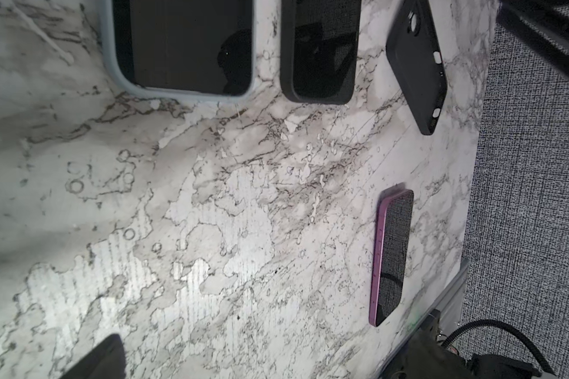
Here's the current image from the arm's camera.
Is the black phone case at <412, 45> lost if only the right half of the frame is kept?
No
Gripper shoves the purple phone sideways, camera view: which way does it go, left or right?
Right
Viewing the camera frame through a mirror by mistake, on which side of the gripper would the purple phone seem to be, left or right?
Left
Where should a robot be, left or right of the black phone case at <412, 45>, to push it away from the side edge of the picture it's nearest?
Right
